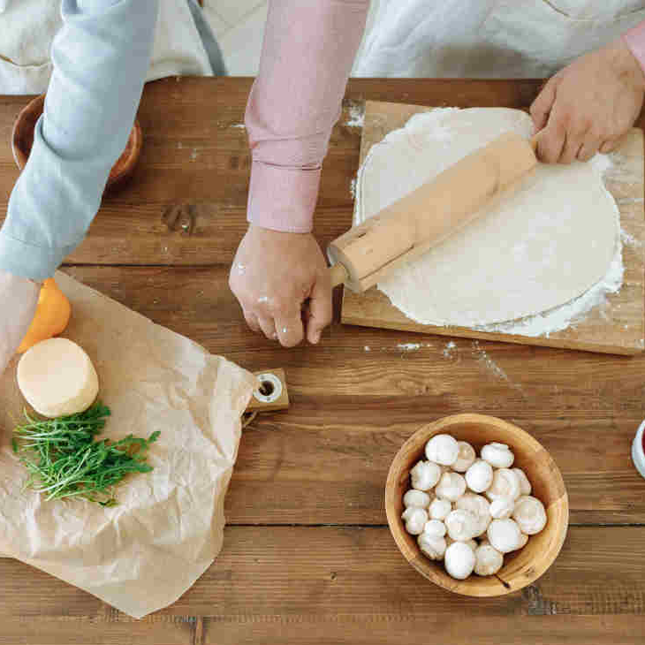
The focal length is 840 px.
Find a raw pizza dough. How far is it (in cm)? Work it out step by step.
Location: (499, 239)
Edge pixels: (364, 165), (603, 276)
Size in pixels = √((603 - 364)² + (276 - 165)²) = 264 px
Actual size ≈ 25.2 cm
Distance from the camera = focal length × actual size / size in pixels = 840 × 25.2 / 264 = 80.2 cm
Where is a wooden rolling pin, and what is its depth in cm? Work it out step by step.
Location: (429, 213)
Edge pixels: (332, 276), (534, 145)
Size in pixels = √((534 - 332)² + (276 - 145)²) = 241 px
Actual size ≈ 21.8 cm
Distance from the camera = focal length × actual size / size in pixels = 840 × 21.8 / 241 = 76.0 cm
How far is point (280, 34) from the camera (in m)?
0.671
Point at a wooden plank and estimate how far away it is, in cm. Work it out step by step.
Location: (584, 332)
Edge pixels: (360, 164), (643, 283)
Size in pixels = √((643 - 360)² + (283 - 164)²) = 307 px
Actual size ≈ 28.5 cm
Distance from the camera = focal length × actual size / size in pixels = 840 × 28.5 / 307 = 78.0 cm
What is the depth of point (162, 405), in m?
0.748
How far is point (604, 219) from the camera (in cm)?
80.5
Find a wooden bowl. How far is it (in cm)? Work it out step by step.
Location: (541, 489)
Edge pixels: (413, 436), (550, 565)
Size in pixels = √((550 - 413)² + (565 - 436)²) = 188 px
Actual size ≈ 15.2 cm
Distance from the camera = focal length × actual size / size in pixels = 840 × 15.2 / 188 = 67.9 cm
